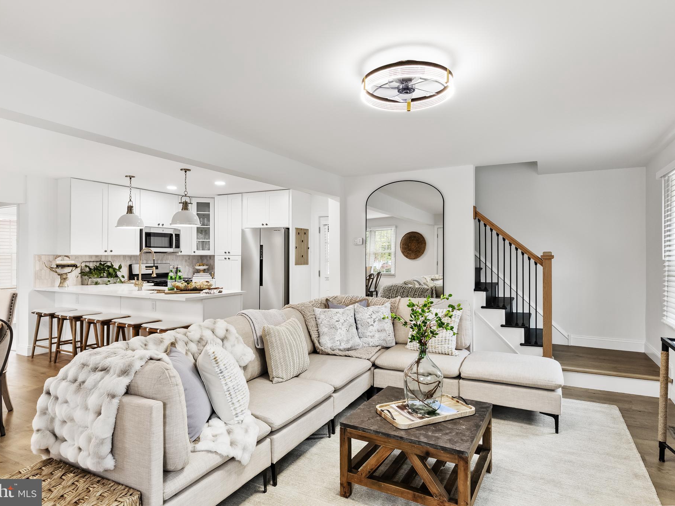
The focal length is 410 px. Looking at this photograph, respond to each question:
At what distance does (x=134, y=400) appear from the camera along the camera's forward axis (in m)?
1.75

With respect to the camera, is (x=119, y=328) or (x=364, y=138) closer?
(x=364, y=138)

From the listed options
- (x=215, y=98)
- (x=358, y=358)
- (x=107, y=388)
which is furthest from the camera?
(x=358, y=358)

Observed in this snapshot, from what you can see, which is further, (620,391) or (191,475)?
(620,391)

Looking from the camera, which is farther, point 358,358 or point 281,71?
point 358,358

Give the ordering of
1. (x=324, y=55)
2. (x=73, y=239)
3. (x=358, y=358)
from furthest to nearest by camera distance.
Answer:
(x=73, y=239) → (x=358, y=358) → (x=324, y=55)

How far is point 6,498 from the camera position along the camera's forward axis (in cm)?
169

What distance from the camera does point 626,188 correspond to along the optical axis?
197 inches

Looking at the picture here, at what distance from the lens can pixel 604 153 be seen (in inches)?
166

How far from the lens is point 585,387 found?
13.6ft

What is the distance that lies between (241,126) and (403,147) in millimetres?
1577

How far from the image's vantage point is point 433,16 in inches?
69.6

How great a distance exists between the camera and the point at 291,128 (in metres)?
3.40

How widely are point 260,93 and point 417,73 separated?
1050mm

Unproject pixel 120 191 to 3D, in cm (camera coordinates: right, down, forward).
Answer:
(-340, -96, 636)

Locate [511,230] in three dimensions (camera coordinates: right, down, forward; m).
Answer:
(2.42, -0.31, 5.63)

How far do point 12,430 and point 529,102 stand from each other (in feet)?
14.9

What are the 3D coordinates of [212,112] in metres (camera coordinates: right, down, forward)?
(-0.93, -1.04, 3.01)

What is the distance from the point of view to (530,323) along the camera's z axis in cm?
541

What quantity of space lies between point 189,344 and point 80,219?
15.1 feet

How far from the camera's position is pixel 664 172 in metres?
3.85

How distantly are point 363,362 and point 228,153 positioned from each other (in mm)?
2241

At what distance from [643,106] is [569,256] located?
2833mm
